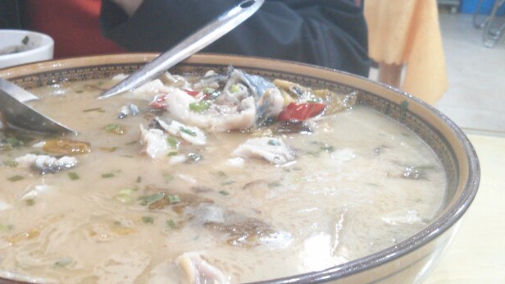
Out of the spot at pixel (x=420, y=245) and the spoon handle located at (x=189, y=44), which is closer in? the spot at pixel (x=420, y=245)
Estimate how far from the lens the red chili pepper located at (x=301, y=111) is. 50.8cm
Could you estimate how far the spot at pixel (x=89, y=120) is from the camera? 51.5cm
